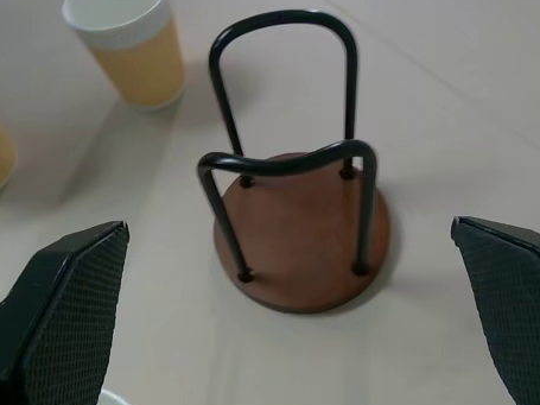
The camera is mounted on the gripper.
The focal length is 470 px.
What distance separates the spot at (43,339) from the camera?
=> Around 2.4 in
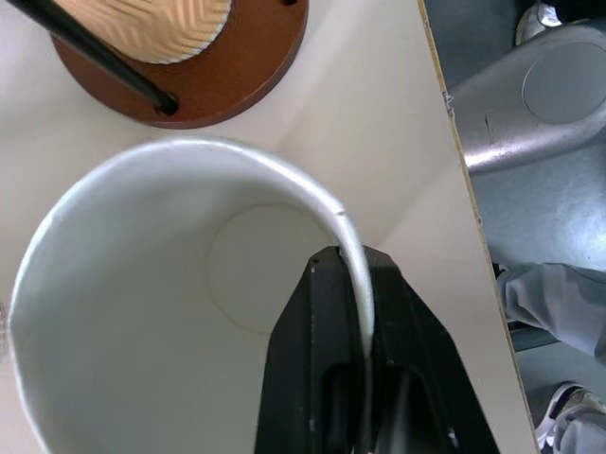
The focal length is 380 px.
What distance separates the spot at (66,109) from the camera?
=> Around 6.4 in
